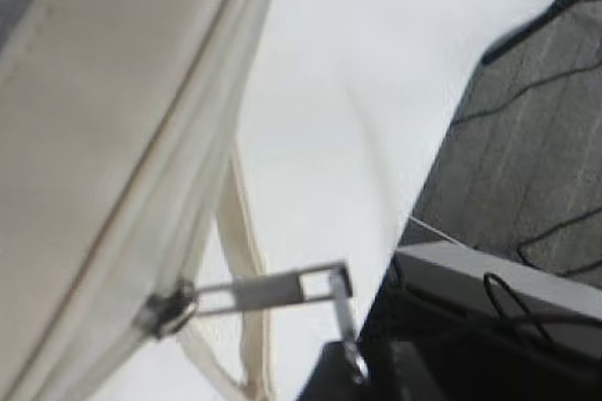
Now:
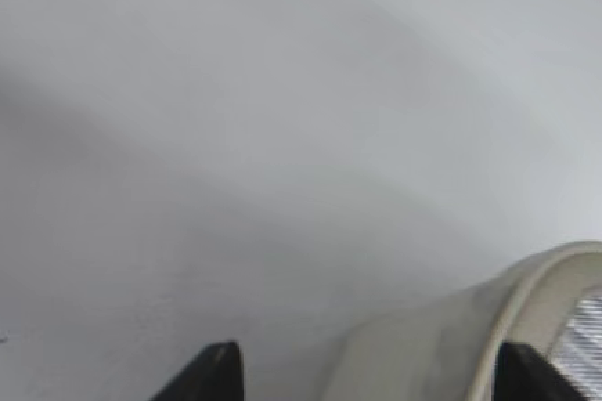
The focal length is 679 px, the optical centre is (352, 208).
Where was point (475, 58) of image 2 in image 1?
out of view
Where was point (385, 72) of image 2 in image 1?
out of view
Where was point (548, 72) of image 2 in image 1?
out of view
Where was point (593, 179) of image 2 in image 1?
out of view
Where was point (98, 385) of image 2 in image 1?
out of view
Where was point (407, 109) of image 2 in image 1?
out of view
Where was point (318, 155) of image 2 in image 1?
out of view
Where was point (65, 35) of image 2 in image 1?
out of view
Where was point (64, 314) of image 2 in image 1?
out of view
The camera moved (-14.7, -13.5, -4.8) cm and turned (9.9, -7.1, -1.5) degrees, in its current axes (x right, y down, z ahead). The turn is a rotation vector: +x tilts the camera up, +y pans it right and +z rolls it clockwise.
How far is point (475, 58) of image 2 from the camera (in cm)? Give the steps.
In image 1: out of view, so can't triangulate
Estimated depth ≈ 36.7 cm
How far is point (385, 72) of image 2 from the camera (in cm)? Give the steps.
In image 1: out of view, so can't triangulate
Estimated depth ≈ 35.2 cm
